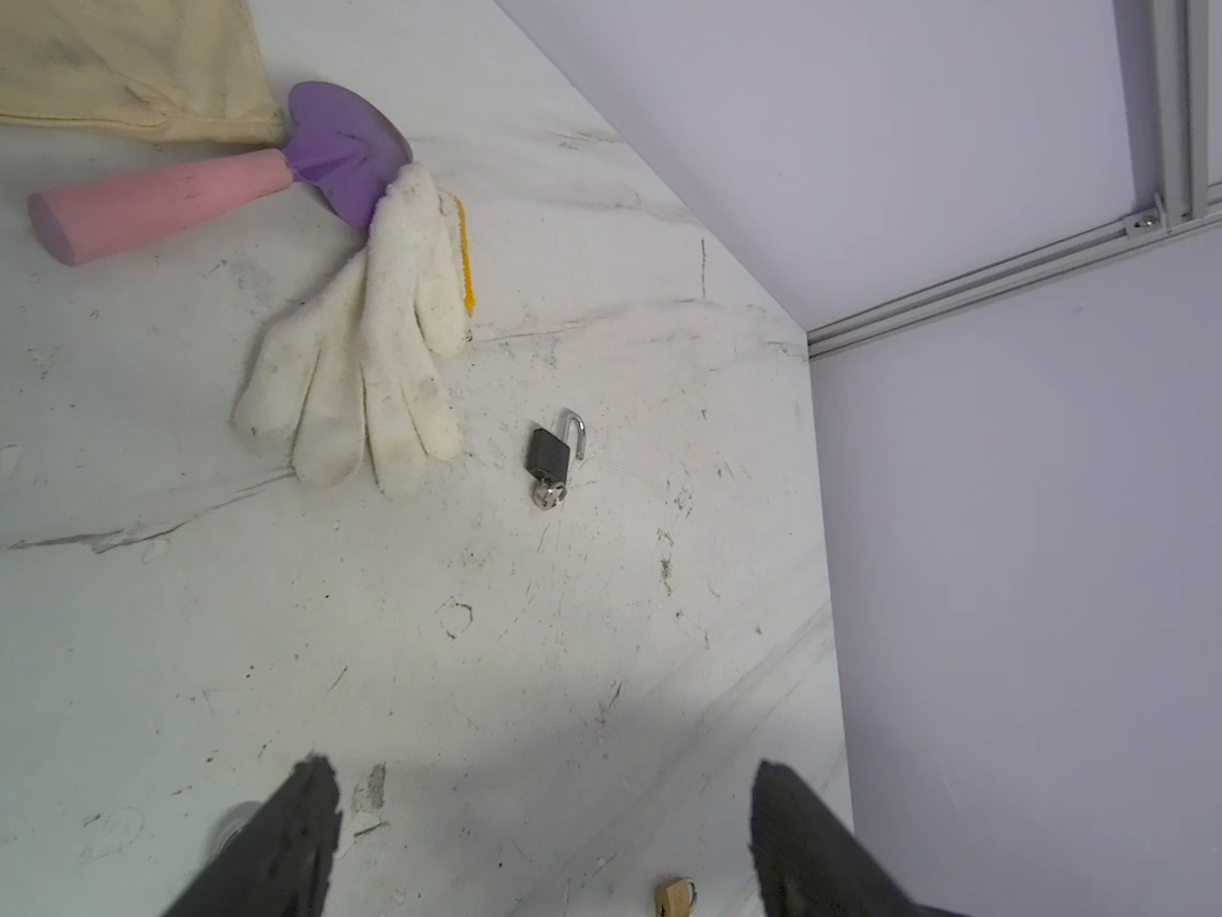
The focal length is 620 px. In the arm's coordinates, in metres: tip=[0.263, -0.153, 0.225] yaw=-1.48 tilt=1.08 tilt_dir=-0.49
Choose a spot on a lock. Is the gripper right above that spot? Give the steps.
Lock: at (546, 453)
Where the gripper would land: (139, 750)
Gap right in the picture ≈ 0.198 m
Gap up in the picture ≈ 0.159 m
Picture right, in the arm's axes = (cos(yaw), sin(yaw)) = (cos(-1.48), sin(-1.48)) = (0.091, -0.996)
Picture up, in the arm's axes = (-sin(yaw), cos(yaw)) = (0.996, 0.091)
Move = gap right × picture right + gap up × picture up = 0.198 × (0.091, -0.996) + 0.159 × (0.996, 0.091) = (0.176, -0.183) m
Goal = tip + move = (0.263, -0.153) + (0.176, -0.183) = (0.439, -0.336) m
Length of the move = √(0.176² + (-0.183)²) = 0.254 m
Lined up (within 0.02 m)? 0.254 ≥ 0.02, so no
